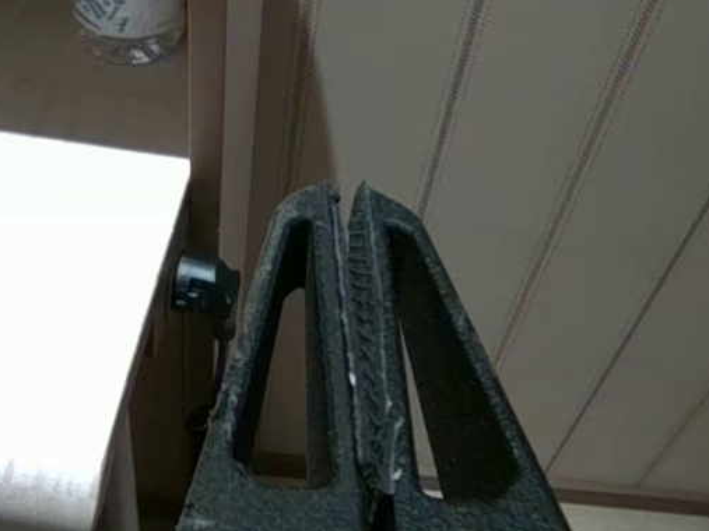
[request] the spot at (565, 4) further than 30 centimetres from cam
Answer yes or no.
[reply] yes
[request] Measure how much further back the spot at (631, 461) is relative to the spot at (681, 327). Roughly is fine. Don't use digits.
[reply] nineteen centimetres
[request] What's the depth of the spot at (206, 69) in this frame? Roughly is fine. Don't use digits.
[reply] forty-two centimetres
